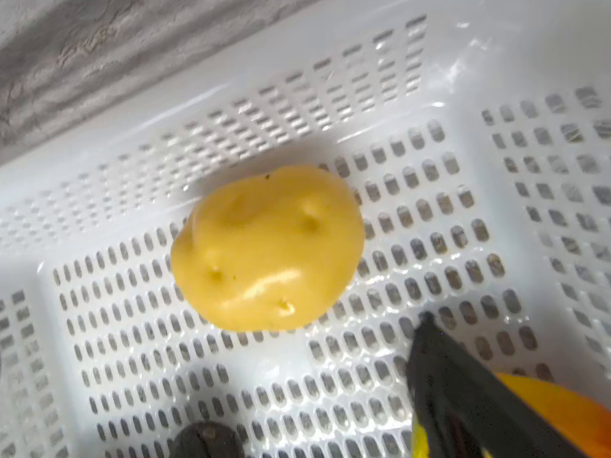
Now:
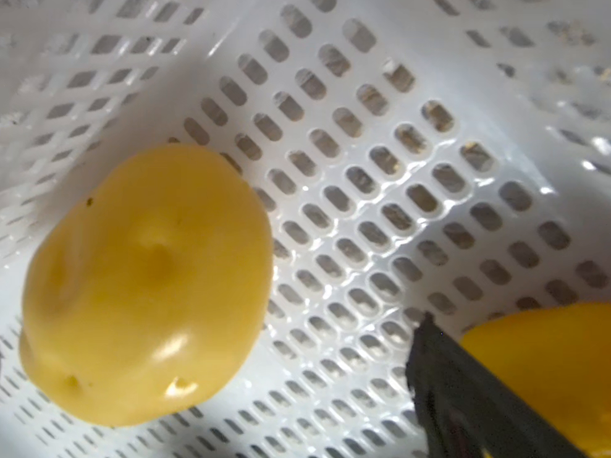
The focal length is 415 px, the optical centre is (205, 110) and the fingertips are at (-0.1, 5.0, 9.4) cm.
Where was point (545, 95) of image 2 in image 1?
[549, 233]
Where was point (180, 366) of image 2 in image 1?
[294, 289]
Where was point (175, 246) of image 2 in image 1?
[321, 220]
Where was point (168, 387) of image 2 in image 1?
[276, 303]
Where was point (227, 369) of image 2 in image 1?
[315, 309]
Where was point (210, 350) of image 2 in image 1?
[315, 289]
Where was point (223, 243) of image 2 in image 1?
[346, 233]
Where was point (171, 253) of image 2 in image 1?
[318, 222]
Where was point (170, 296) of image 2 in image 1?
[312, 243]
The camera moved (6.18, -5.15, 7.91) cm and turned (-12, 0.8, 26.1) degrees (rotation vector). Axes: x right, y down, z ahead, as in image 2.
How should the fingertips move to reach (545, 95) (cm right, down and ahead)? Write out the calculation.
In image 1: (549, 233)
Lens distortion: small, but non-square pixels can throw off triangulation
Estimated depth ≈ 9.2 cm
Right of the camera = (x − centre x) × depth ÷ focal length = (545 − 205) × 9.2 ÷ 415 = 7.5 cm
Down from the camera = (y − centre y) × depth ÷ focal length = (95 − 110) × 9.2 ÷ 415 = -0.3 cm
From the fingertips = (right, down, depth) − fingertips = (7.5, -0.3, 9.2) − (-0.1, 5.0, 9.4) = (7.6, -5.3, -0.2) cm
Between the fingers? no
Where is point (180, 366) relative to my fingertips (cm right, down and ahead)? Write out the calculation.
In image 1: (294, 289)
Lens distortion: small
Corrected for the turn = (294, 289) rotated by (12, -0.8, -26.1) degrees = (330, 144)
Shift in y = 144 − 366 = -222 px
Pixels from centre = 144 − 110 = 34 px
Depth = (focal length × move down − pixels from centre × move ahead) ÷ shift = (415 × (-5.15) − 34 × 7.91) ÷ (-222) = (-2137.25 − 268.94) ÷ (-222) = -2406.19 ÷ (-222) = 10.8 cm
Right of the camera ≈ -0.7 cm
Down from the camera ≈ 6.2 cm
From the fingertips = (right, down, depth) − fingertips = (-0.7, 6.2, 10.8) − (-0.1, 5.0, 9.4) = (-0.6, 1.2, 1.4) cm
Between the fingers? maybe
